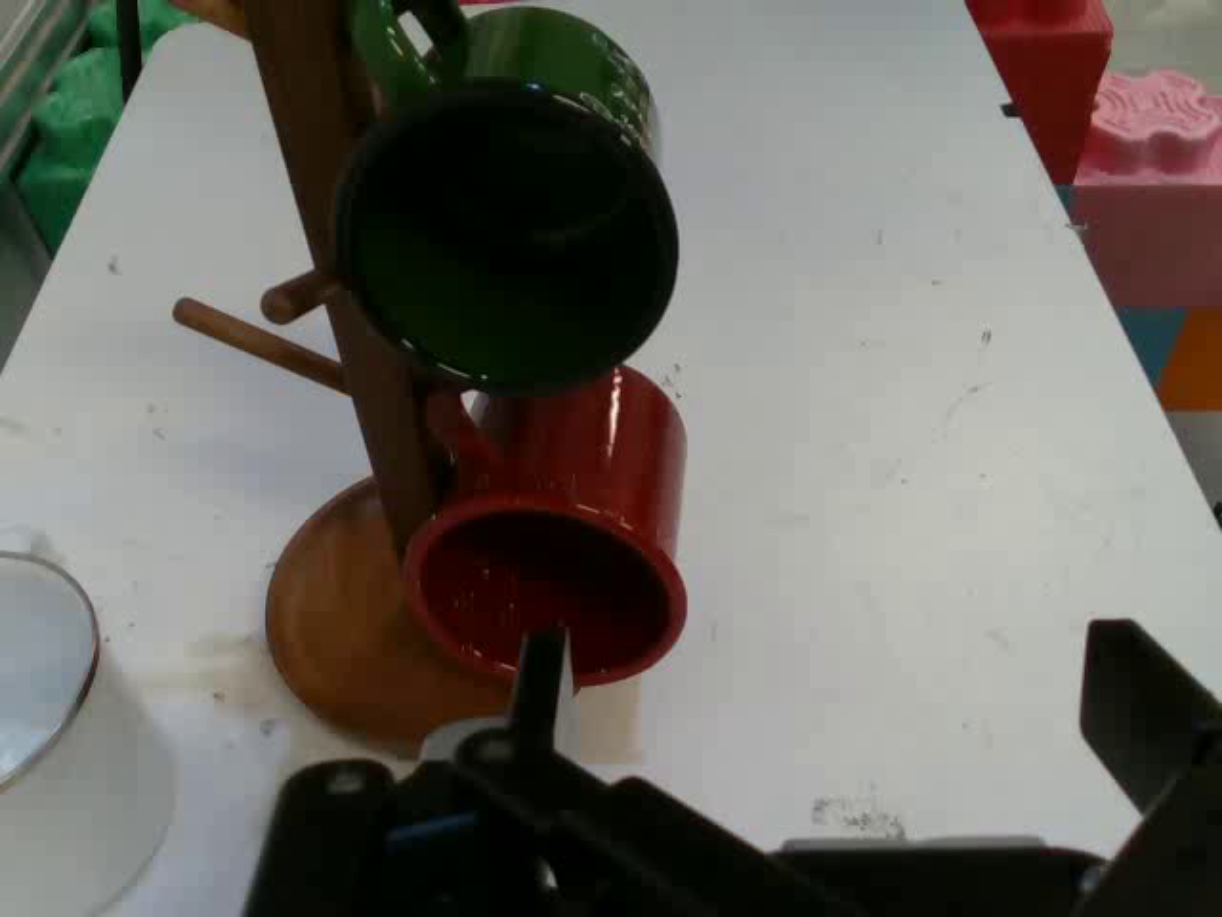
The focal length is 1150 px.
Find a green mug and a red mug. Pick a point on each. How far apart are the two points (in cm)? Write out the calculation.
Green mug: at (506, 234), depth ≈ 37.7 cm
Red mug: at (554, 530), depth ≈ 47.5 cm
Offset across the image ≈ 10.4 cm
Depth offset = 47.5 − 37.7 = 9.8 cm
Distance = √(offset across the image² + depth offset²) = √(10.4² + 9.8²) = 14.3 cm
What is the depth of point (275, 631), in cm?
47.2
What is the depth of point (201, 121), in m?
0.783
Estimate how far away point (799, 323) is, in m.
0.620
